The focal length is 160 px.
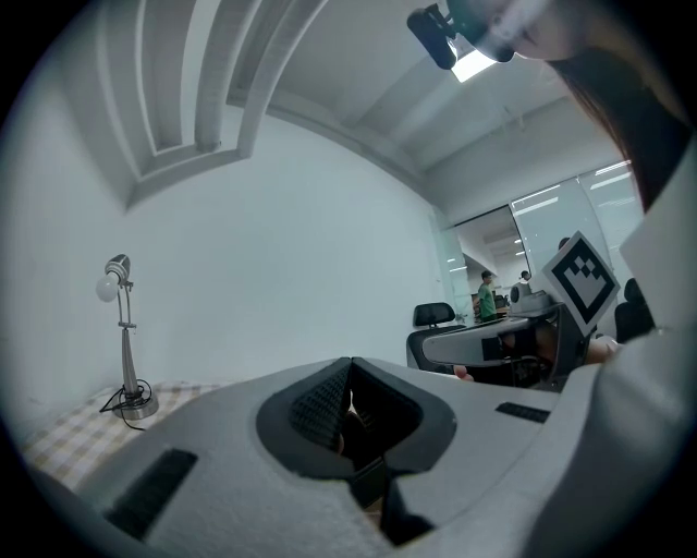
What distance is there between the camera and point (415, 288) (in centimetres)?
133.8

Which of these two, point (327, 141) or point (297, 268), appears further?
point (327, 141)

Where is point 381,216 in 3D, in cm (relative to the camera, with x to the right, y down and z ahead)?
(27.2, -50.3, 127.4)

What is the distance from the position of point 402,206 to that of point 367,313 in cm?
117.6

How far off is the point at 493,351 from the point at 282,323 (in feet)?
2.355

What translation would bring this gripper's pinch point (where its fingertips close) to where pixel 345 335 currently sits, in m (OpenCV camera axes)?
(-0.021, 0.251, 0.736)

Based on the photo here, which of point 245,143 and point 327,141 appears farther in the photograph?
point 327,141

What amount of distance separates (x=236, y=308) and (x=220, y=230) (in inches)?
13.65

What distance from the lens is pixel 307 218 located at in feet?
2.816

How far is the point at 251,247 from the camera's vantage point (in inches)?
25.89

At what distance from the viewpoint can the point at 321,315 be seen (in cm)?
79.2

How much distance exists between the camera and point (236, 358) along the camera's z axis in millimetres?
534

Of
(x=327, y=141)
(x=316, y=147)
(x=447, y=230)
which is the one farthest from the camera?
(x=447, y=230)

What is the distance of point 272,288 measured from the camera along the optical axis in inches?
26.82

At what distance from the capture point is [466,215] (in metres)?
2.242

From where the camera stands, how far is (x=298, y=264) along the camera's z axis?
0.778 metres

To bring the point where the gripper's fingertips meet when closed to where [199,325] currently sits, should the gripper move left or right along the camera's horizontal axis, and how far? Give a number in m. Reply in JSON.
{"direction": "left", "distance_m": 0.568}

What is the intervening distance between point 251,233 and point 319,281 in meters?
0.400

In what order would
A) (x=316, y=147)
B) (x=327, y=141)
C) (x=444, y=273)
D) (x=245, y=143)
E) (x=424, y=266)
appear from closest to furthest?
(x=245, y=143) < (x=316, y=147) < (x=327, y=141) < (x=424, y=266) < (x=444, y=273)

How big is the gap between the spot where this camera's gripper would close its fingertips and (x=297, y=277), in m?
0.698

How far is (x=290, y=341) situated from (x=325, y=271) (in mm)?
385

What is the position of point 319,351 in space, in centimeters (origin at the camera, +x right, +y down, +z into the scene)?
(-13.7, 35.3, 74.2)

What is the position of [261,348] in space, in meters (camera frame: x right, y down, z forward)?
(-0.355, 0.290, 0.601)

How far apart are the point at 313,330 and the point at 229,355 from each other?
0.377 meters

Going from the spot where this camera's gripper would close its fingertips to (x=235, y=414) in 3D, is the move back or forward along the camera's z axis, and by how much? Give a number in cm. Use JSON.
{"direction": "back", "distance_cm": 6.7}

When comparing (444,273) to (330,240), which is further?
(444,273)

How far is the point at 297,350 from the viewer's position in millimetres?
685
